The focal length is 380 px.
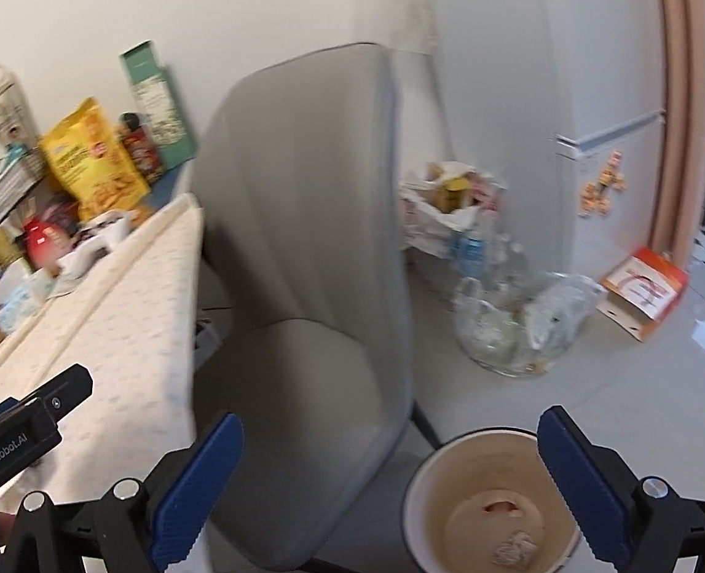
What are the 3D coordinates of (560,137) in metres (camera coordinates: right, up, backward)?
(0.437, 0.327, -0.675)

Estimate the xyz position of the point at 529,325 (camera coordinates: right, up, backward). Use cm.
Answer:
(41.1, -8.9, -81.0)

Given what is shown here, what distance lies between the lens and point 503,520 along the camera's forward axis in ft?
1.764

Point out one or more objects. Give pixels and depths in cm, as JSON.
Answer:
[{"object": "orange box", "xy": [643, 289], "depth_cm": 85.3}, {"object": "fridge", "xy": [573, 65], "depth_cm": 54.4}, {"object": "crumpled wad", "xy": [514, 548], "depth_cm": 48.5}, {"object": "round bin", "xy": [486, 514], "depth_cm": 55.5}, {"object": "grey chair", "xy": [315, 263], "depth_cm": 62.1}]

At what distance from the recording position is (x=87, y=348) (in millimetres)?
364

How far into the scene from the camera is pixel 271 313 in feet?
2.423

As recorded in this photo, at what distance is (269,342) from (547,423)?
2.143 ft

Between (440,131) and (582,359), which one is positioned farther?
(440,131)

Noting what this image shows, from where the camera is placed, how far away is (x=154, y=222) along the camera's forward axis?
0.515 metres

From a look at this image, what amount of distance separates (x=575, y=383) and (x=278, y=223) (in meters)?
0.834

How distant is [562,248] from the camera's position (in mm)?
851

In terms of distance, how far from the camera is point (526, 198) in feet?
2.961

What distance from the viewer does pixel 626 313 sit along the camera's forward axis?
2.979ft

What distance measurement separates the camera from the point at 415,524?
0.437m

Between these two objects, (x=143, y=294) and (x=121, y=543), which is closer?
(x=121, y=543)

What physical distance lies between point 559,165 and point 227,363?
2.703ft

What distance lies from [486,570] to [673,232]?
1131mm

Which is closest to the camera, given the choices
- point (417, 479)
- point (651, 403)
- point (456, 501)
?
point (417, 479)
